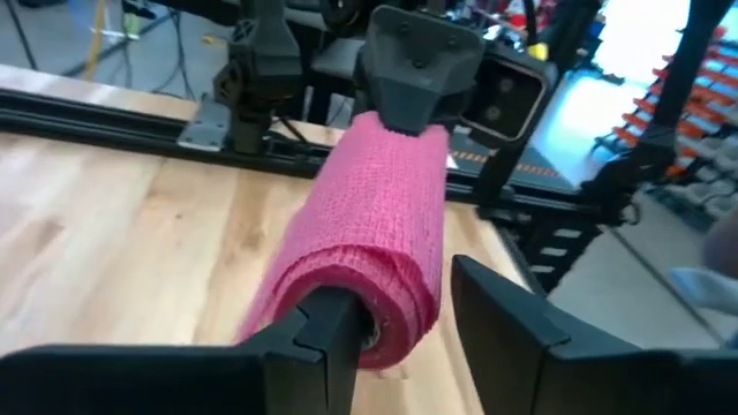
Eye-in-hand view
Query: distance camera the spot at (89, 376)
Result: About 3.3 centimeters
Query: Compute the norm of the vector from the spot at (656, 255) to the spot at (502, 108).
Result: About 300.1 centimeters
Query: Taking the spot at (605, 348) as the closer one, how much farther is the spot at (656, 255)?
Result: About 248.6 centimeters
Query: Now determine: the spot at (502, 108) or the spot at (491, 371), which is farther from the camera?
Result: The spot at (502, 108)
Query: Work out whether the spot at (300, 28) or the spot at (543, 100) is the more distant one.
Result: The spot at (300, 28)
